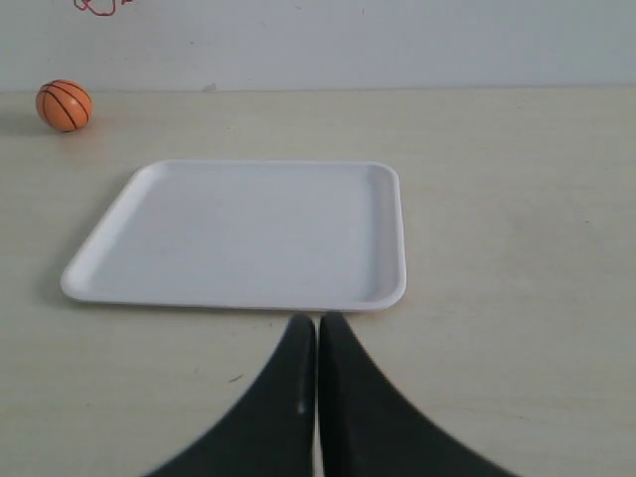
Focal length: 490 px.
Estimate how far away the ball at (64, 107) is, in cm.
55.7
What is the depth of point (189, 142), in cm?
56.1
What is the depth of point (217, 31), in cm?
62.8
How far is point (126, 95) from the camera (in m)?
0.677
